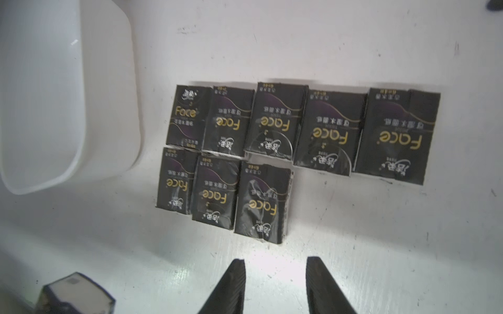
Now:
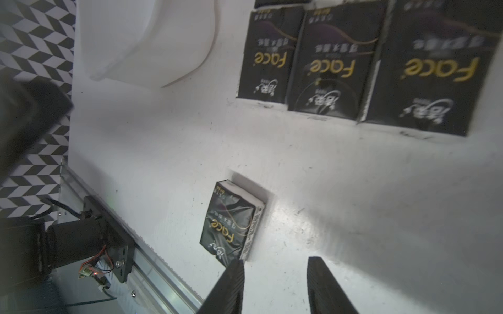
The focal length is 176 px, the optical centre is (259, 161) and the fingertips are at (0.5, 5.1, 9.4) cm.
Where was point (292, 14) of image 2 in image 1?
[190, 155]
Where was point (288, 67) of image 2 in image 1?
[189, 191]
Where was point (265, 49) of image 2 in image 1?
[174, 177]
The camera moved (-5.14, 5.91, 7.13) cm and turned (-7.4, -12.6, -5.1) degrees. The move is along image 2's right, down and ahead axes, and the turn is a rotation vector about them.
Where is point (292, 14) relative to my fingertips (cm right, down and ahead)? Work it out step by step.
In image 1: (190, 155)
Lens distortion: small, but non-square pixels can throw off triangulation
Estimated depth ~ 11.7 cm
Right of the camera ~ 2.2 cm
Down from the camera ~ -9.2 cm
From the fingertips = (right, down, depth) - fingertips = (2.2, -9.2, 11.7) - (0.5, 5.1, 9.4) = (1.7, -14.3, 2.3) cm
Between the fingers? no
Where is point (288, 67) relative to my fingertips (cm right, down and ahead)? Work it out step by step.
In image 1: (189, 191)
Lens distortion: small, but non-square pixels can throw off triangulation
Estimated depth ~ 11.8 cm
Right of the camera ~ 2.0 cm
Down from the camera ~ -5.9 cm
From the fingertips = (right, down, depth) - fingertips = (2.0, -5.9, 11.8) - (0.5, 5.1, 9.4) = (1.5, -11.0, 2.4) cm
Between the fingers? no
